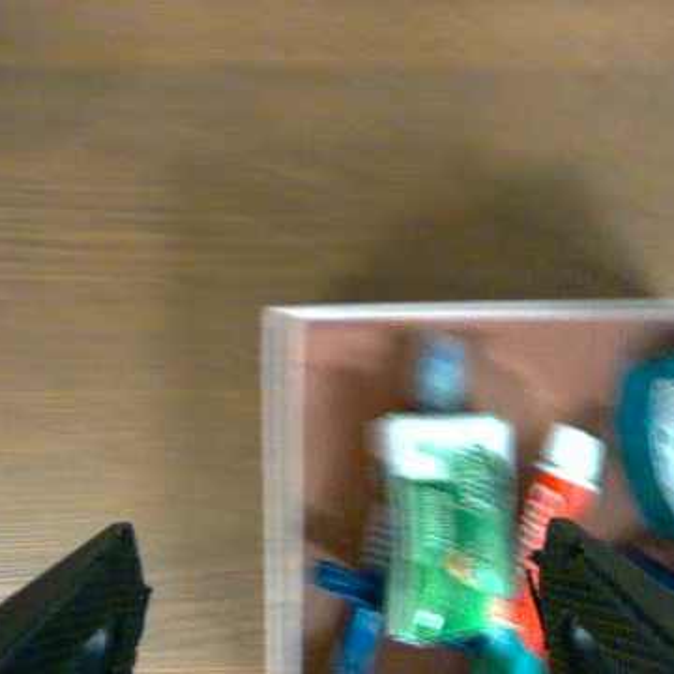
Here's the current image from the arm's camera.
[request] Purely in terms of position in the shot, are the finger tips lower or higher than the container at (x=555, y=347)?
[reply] Lower.
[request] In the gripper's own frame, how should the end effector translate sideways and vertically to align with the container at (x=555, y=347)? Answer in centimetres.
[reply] right: 10.1 / down: 6.0
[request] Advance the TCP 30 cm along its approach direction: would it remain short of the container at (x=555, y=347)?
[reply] No.
